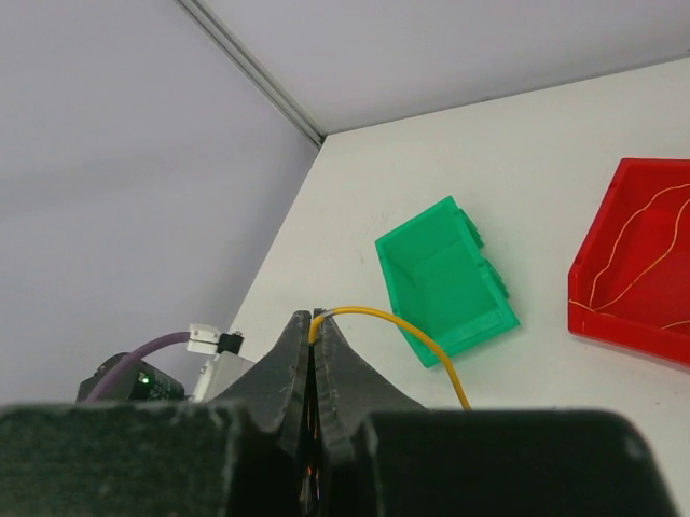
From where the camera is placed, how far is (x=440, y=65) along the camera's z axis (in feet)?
2.56

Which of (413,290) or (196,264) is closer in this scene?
(413,290)

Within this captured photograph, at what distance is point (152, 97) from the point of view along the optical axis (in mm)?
818

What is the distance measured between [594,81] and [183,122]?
0.68m

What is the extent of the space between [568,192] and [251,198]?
611mm

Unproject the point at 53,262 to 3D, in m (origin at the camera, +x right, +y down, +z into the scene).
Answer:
(-0.469, 0.006, 0.717)

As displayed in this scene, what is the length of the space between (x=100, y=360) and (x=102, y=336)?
0.04 m

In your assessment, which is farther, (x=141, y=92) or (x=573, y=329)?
(x=141, y=92)

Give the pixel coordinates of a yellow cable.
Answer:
(399, 322)

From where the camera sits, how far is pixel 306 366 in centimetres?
9.5

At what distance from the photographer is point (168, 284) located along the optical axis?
0.86 meters

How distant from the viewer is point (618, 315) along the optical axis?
1.588 feet

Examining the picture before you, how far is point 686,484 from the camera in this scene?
38.9 centimetres

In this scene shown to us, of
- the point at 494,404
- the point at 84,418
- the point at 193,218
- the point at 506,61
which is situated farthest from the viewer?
the point at 193,218

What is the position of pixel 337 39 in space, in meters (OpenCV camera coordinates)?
(-0.013, -0.383, 0.815)

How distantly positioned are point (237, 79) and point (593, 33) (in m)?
0.63

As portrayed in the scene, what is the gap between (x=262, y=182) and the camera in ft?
3.27

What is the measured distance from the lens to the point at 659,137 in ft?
1.87
